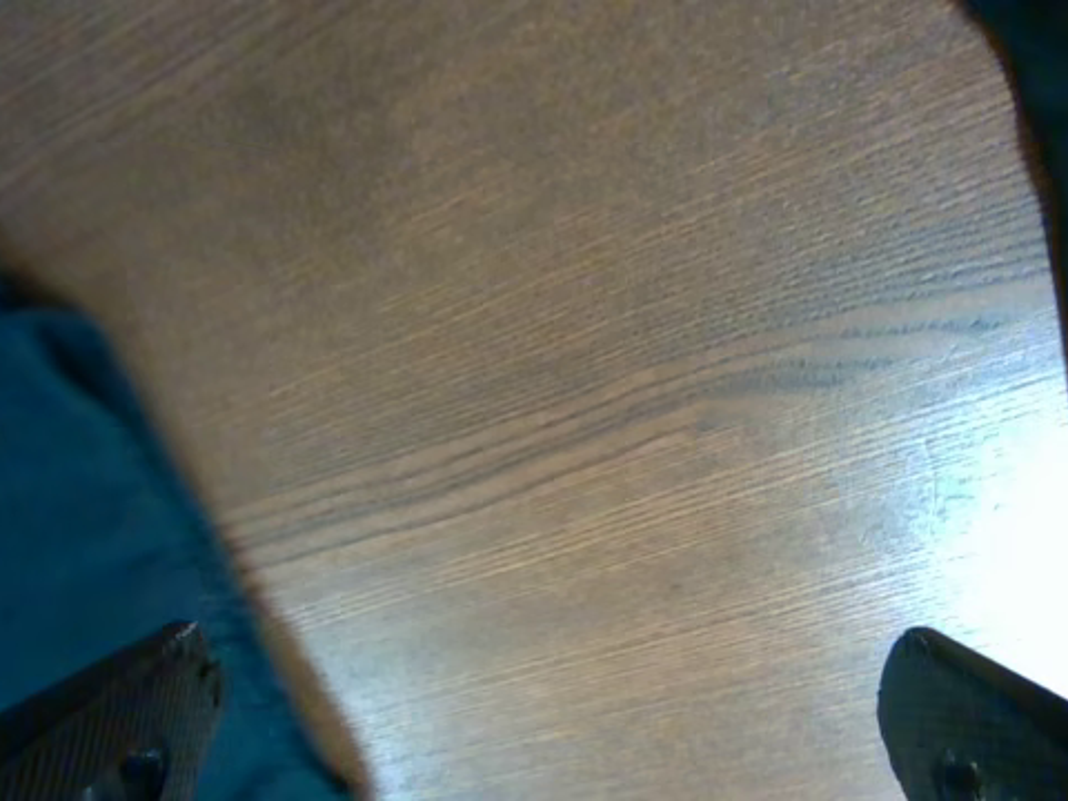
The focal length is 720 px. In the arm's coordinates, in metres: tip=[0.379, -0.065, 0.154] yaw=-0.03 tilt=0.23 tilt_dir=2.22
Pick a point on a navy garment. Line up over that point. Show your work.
Navy garment: at (32, 552)
Where the gripper would land: (618, 383)
Gap right in the image ≈ -0.252 m
Gap up in the image ≈ -0.086 m
Image right, in the arm's axes = (cos(yaw), sin(yaw)) = (cos(-0.03), sin(-0.03)) = (1.000, -0.030)
Image up, in the arm's axes = (-sin(yaw), cos(yaw)) = (0.030, 1.000)
Move = gap right × image right + gap up × image up = -0.252 × (1.000, -0.030) + (-0.086) × (0.030, 1.000) = (-0.255, -0.078) m
New position = tip + move = (0.379, -0.065) + (-0.255, -0.078) = (0.124, -0.143) m
Distance to move = √((-0.255)² + (-0.078)²) = 0.267 m
Lined up before the move (within 0.02 m)? 0.267 ≥ 0.02, so no
